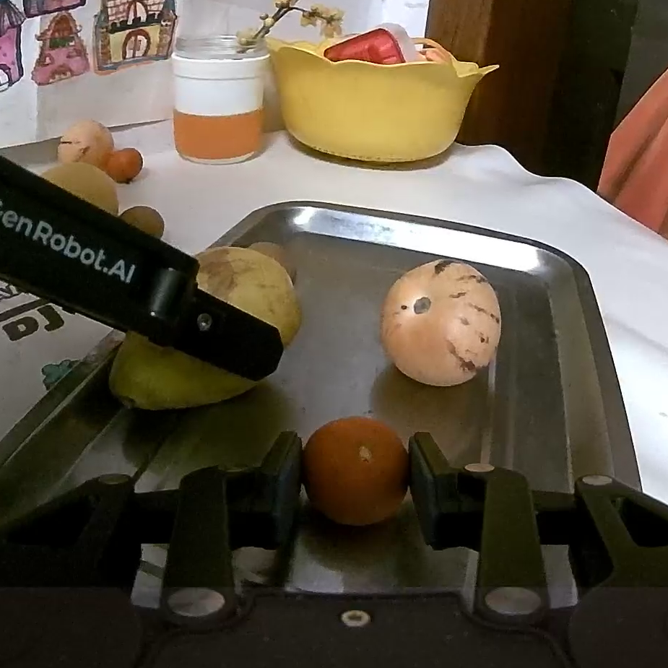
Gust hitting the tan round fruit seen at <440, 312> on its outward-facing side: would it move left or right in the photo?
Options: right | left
left
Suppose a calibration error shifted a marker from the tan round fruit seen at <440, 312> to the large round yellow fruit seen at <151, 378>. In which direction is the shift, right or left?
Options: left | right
left
